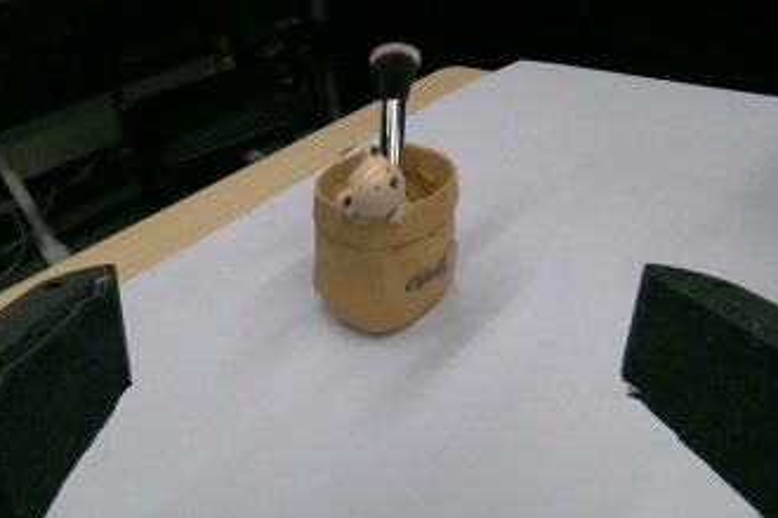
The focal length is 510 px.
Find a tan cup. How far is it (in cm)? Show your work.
Pixel: (383, 262)
Edge pixels: (317, 238), (453, 238)
Apparent size = 453 - 317 = 136 px
Physical size ~ 7.4 cm
Depth = focal length * physical size / apparent size = 510 * 7.4 / 136 = 27.8 cm
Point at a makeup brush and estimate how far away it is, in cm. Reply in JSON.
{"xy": [397, 55], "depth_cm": 26.4}
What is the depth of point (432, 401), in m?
0.25
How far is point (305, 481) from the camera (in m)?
0.23
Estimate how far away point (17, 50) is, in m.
1.54
